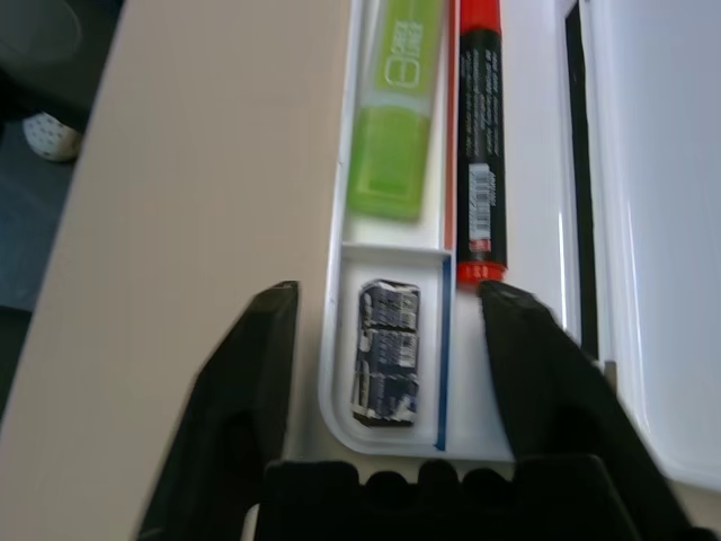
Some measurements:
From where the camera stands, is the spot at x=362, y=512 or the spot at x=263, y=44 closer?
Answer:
spot at x=362, y=512
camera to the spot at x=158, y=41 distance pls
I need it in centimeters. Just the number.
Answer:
16.7
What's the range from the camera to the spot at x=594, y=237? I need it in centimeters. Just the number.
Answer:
15.1
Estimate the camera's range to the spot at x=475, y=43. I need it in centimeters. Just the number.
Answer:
16.0
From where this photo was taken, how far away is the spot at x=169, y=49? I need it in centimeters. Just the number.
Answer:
16.7
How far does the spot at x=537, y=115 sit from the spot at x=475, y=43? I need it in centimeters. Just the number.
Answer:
3.5
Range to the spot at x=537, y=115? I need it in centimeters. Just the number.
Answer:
16.6
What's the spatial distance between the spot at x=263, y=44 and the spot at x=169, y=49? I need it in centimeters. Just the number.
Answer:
3.5
